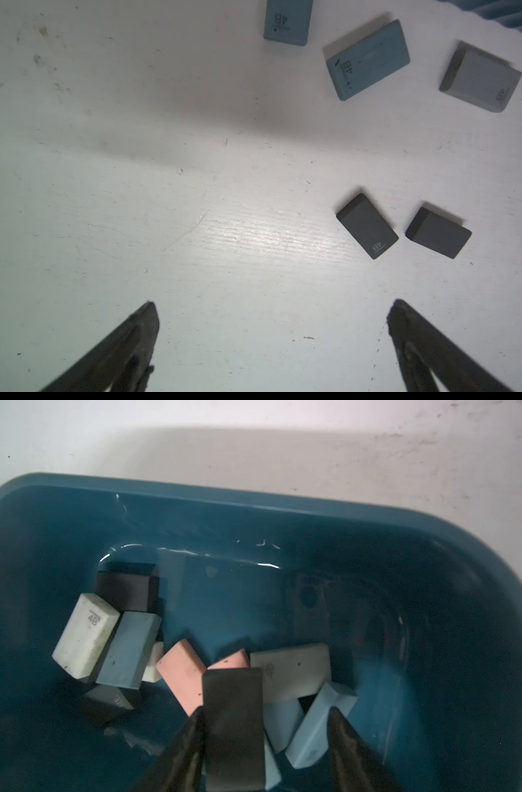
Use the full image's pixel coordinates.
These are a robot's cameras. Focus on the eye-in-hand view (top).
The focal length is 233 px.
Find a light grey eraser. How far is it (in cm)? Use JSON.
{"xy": [480, 76], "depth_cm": 14.6}
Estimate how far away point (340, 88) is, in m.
0.141
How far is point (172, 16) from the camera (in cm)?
13.0
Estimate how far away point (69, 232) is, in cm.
15.8
